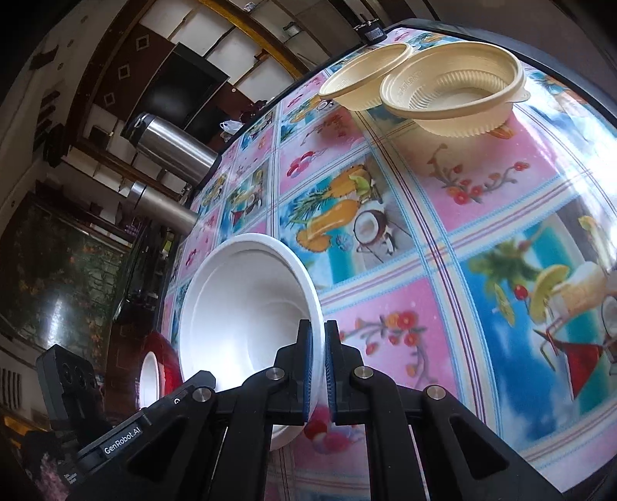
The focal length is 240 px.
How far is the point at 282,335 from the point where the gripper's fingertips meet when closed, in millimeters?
59

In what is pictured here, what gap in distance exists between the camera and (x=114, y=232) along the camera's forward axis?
2.552m

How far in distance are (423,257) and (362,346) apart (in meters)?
0.072

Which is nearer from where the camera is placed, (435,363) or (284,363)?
(284,363)

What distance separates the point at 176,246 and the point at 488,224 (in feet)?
2.130

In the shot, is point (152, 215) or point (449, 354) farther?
point (152, 215)

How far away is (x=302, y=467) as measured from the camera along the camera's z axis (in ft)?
0.430

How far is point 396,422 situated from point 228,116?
8.781 feet

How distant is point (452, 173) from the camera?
15.0 cm

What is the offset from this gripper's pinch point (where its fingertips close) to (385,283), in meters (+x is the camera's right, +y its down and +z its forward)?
(0.047, -0.024, 0.028)

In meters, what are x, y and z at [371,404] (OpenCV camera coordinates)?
(0.018, 0.045, 0.066)

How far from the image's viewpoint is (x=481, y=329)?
0.106 meters

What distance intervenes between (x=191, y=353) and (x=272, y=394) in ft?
0.468

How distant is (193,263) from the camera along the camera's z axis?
410 mm

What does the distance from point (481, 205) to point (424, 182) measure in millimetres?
51

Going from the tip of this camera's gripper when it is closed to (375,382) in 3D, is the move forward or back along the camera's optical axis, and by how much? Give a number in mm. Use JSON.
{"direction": "back", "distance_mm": 56}

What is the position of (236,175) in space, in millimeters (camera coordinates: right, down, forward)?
(-163, -185, 449)

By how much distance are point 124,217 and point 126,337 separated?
178.3 centimetres

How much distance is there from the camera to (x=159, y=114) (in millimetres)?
1676

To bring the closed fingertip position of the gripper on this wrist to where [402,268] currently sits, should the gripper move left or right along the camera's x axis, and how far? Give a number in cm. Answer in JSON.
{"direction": "right", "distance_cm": 5.8}

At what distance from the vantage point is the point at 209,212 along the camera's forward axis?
0.461 m

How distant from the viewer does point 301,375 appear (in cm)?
8.0

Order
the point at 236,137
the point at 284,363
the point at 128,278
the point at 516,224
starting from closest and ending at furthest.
1. the point at 284,363
2. the point at 516,224
3. the point at 236,137
4. the point at 128,278

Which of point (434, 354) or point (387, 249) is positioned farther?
point (387, 249)

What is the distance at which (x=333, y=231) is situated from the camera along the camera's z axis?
207 millimetres

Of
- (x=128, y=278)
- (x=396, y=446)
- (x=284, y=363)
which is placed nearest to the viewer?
(x=396, y=446)

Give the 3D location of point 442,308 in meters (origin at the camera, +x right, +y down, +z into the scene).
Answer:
(0.076, 0.026, 0.126)
